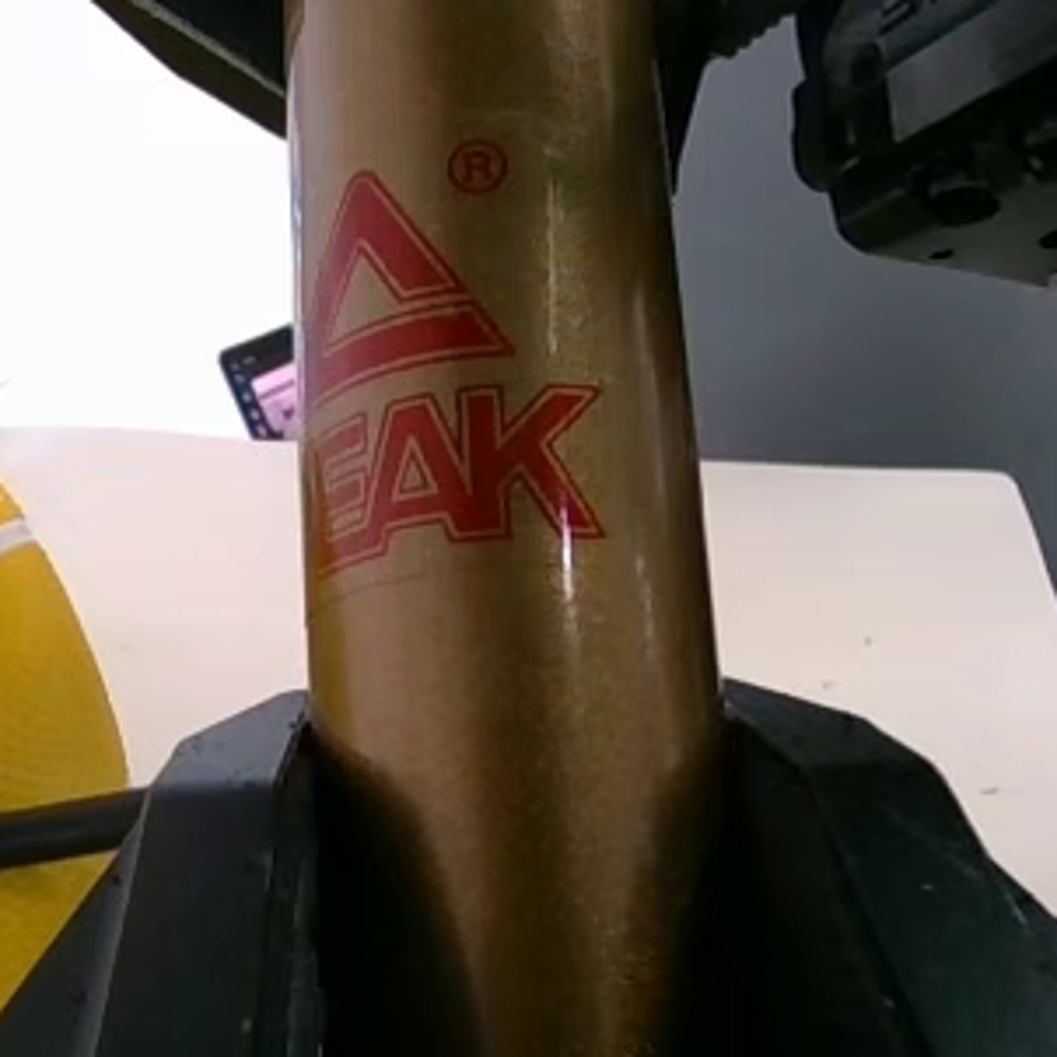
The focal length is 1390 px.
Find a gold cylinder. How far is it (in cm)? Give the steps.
Position in the image: (502, 488)
Edge pixels: (311, 600), (706, 585)
Size in pixels = √((706 − 311)² + (600 − 585)²) = 395 px
Real size ≈ 2.5 cm
Depth = focal length × real size / size in pixels = 1390 × 2.5 / 395 = 8.8 cm
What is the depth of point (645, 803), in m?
0.079
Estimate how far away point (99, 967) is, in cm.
6.7
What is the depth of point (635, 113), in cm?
9.3
